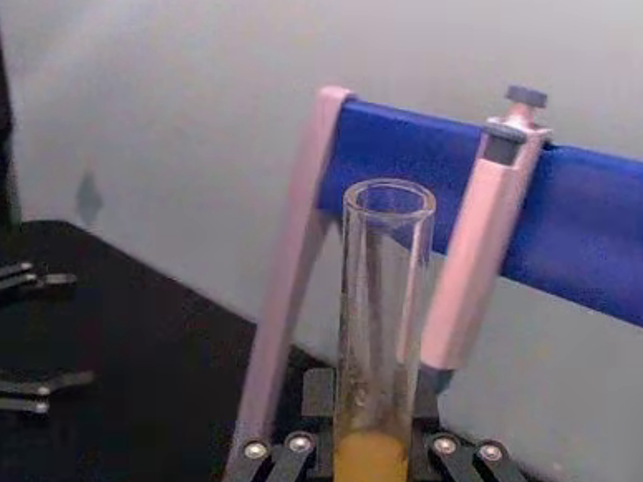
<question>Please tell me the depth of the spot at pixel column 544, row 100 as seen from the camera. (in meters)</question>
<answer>roughly 0.286 metres</answer>
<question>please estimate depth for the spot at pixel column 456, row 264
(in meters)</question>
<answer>roughly 0.301 metres</answer>
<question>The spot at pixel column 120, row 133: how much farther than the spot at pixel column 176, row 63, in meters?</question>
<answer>roughly 0.105 metres</answer>
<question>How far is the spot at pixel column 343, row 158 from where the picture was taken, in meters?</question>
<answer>roughly 0.380 metres</answer>
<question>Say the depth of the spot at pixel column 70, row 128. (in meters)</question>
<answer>roughly 0.829 metres</answer>
